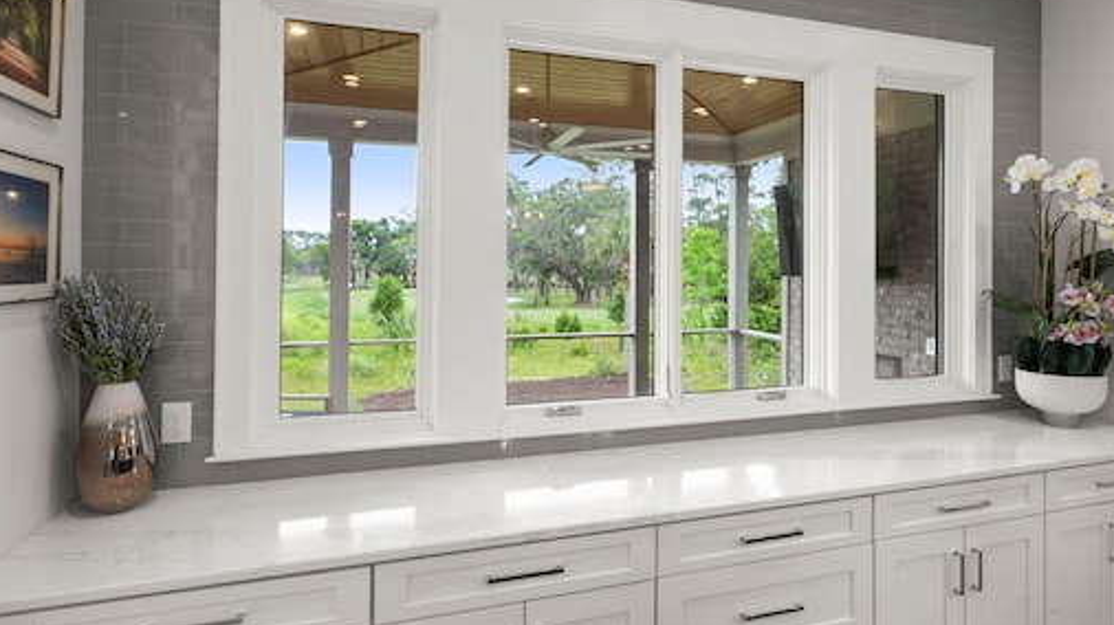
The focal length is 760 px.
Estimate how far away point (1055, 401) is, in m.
2.918
